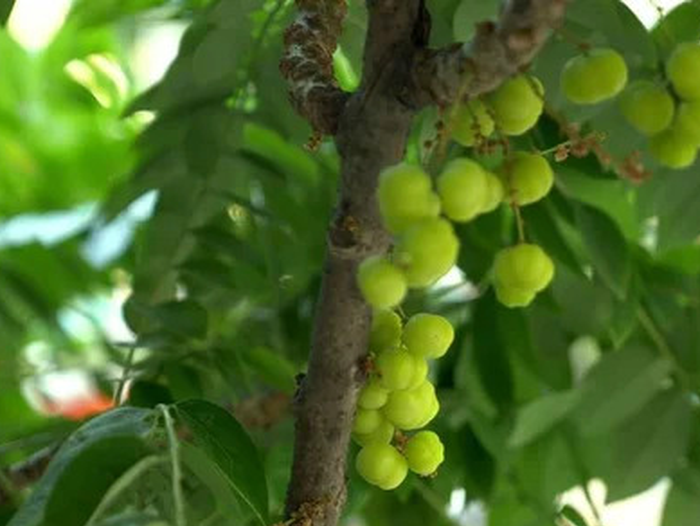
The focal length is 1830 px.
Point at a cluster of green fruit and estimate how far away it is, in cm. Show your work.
Pixel: (400, 399)
Edge pixels: (387, 489), (414, 316)
Apparent size = sqrt((414 - 387)**2 + (489 - 316)**2) = 175 px
True size ~ 5.3 cm
Depth = focal length * true size / apparent size = 1830 * 5.3 / 175 = 55.4 cm
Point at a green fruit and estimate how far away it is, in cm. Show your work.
Pixel: (427, 251)
Edge pixels: (407, 280), (448, 222)
Apparent size = sqrt((448 - 407)**2 + (280 - 222)**2) = 71 px
True size ~ 1.9 cm
Depth = focal length * true size / apparent size = 1830 * 1.9 / 71 = 49.0 cm
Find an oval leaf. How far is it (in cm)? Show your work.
Pixel: (227, 451)
Edge pixels: (191, 400), (269, 508)
Apparent size = sqrt((269 - 191)**2 + (508 - 400)**2) = 133 px
True size ~ 4.1 cm
Depth = focal length * true size / apparent size = 1830 * 4.1 / 133 = 56.4 cm
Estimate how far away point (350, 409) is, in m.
0.559
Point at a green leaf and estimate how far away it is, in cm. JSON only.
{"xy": [56, 471], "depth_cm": 51.5}
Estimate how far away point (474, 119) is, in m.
0.514
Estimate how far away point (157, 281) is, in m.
0.817
